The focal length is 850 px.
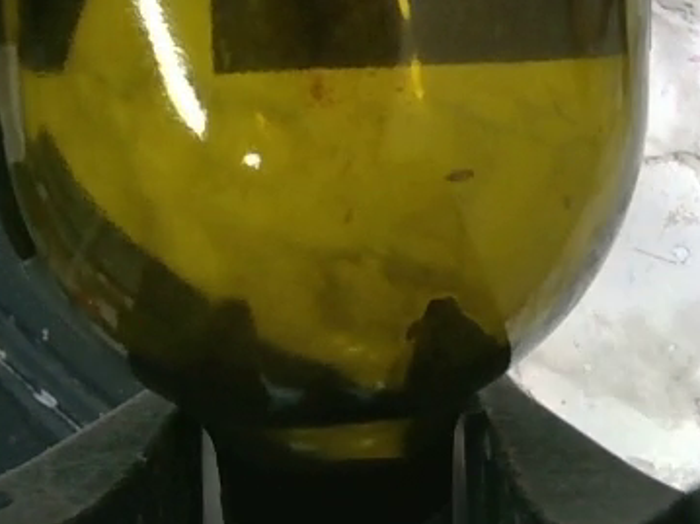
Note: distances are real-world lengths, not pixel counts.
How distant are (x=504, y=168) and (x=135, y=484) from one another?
0.150 ft

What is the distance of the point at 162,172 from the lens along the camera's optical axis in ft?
0.253

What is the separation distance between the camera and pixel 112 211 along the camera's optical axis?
8.0 centimetres

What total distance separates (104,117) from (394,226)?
2.8cm

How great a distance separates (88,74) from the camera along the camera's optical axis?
76 millimetres

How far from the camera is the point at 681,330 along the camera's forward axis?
0.334 metres

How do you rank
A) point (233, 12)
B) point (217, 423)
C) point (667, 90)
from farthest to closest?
point (667, 90) > point (217, 423) > point (233, 12)

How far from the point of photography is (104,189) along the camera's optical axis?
0.080 m

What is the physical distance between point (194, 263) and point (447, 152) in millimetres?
26

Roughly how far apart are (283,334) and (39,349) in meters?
0.361

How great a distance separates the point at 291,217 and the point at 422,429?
3.4cm

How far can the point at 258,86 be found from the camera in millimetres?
73

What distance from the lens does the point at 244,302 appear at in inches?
3.21

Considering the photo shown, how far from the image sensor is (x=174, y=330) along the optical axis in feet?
0.279

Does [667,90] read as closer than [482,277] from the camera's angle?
No

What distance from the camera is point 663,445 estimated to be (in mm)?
340

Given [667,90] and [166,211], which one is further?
[667,90]

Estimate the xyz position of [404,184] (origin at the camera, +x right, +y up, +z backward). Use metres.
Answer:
(0.005, 0.007, -0.077)

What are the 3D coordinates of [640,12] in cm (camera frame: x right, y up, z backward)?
(3.1, 2.7, -8.8)

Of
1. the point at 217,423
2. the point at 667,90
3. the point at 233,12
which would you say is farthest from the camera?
the point at 667,90

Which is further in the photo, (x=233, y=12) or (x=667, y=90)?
(x=667, y=90)

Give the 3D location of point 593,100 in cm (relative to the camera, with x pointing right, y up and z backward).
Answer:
(2.4, 1.6, -8.3)
